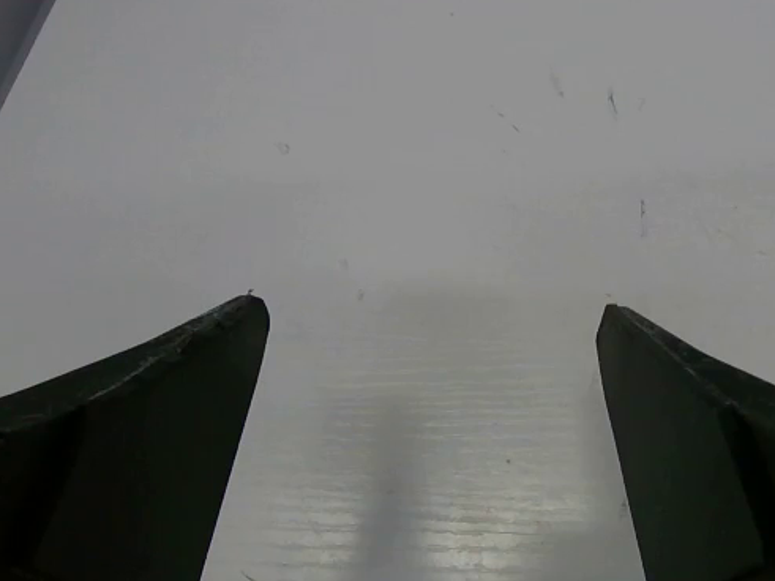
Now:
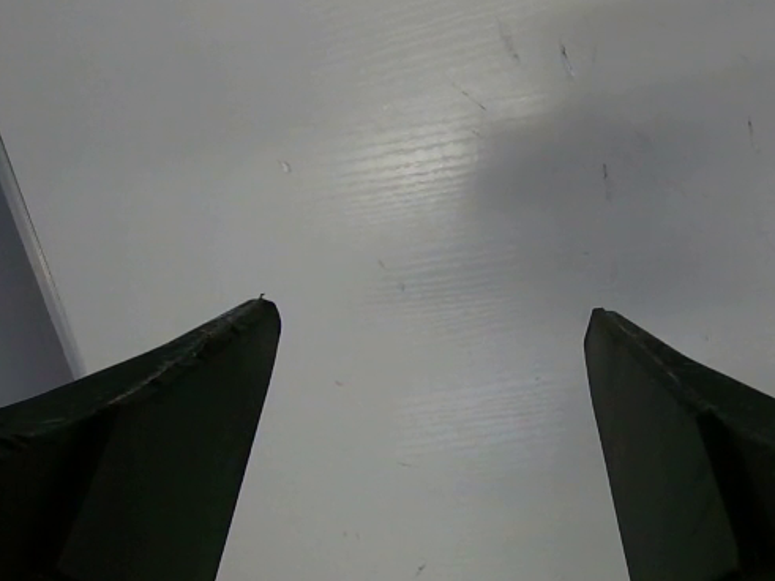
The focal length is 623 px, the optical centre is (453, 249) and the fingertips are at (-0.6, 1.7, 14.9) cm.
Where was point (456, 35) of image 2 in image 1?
[505, 71]
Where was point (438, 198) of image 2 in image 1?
[444, 210]
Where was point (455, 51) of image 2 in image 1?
[501, 83]
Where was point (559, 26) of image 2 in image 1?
[608, 77]
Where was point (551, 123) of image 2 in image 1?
[588, 155]
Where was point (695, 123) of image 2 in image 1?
[749, 176]
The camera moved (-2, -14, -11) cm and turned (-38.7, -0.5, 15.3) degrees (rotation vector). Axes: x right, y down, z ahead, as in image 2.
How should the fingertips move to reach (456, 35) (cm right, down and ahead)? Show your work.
Match in image 1: (505, 71)
Lens distortion: small
Corrected for the turn = (505, 71) rotated by (38.7, 0.5, -15.3) degrees = (382, -640)
Disparity in y = -640 - 35 = -675 px
Pixels from centre = -640 - 249 = -889 px
Depth = (focal length * move down - pixels from centre * move ahead) / disparity = (623 * (-14) - (-889) * (-11)) / (-675) = (-8722 - 9779) / (-675) = -18501 / (-675) = 27.4 cm
Right of the camera = (x - centre x) * depth / focal length = (456 - 453) * 27.4 / 623 = 0.1 cm
Down from the camera = (y - centre y) * depth / focal length = (35 - 249) * 27.4 / 623 = -9.4 cm
From the fingertips = (right, down, depth) - fingertips = (0.1, -9.4, 27.4) - (-0.6, 1.7, 14.9) = (0.7, -11.1, 12.5) cm
Would closing now pinch that exact spot? no
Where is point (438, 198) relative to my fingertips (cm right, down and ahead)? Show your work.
Match in image 1: (444, 210)
Lens distortion: small
Corrected for the turn = (444, 210) rotated by (38.7, 0.5, -15.3) degrees = (363, -305)
Disparity in y = -305 - 198 = -503 px
Pixels from centre = -305 - 249 = -554 px
Depth = (focal length * move down - pixels from centre * move ahead) / disparity = (623 * (-14) - (-554) * (-11)) / (-503) = (-8722 - 6094) / (-503) = -14816 / (-503) = 29.5 cm
Right of the camera = (x - centre x) * depth / focal length = (438 - 453) * 29.5 / 623 = -0.7 cm
Down from the camera = (y - centre y) * depth / focal length = (198 - 249) * 29.5 / 623 = -2.4 cm
From the fingertips = (right, down, depth) - fingertips = (-0.7, -2.4, 29.5) - (-0.6, 1.7, 14.9) = (-0.1, -4.1, 14.6) cm
Would closing now pinch that exact spot? no
